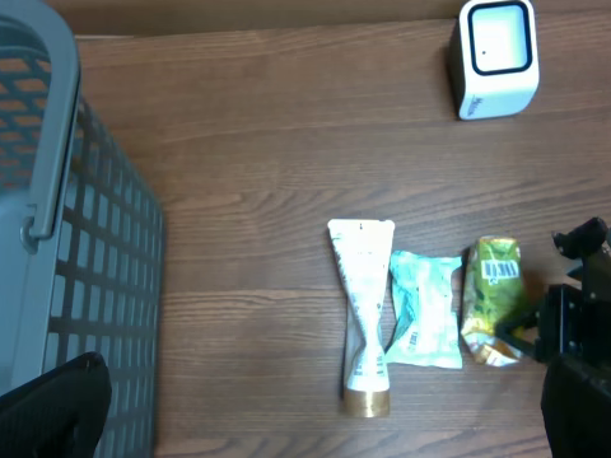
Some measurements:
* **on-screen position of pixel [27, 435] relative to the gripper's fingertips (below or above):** Below.
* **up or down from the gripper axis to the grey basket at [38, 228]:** Down.
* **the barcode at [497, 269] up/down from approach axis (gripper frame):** Down 156 millimeters.
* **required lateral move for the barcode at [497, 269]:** Right.
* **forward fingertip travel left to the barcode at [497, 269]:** 302 millimeters.
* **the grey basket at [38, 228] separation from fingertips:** 205 millimeters.
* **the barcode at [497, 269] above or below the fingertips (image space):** Above.
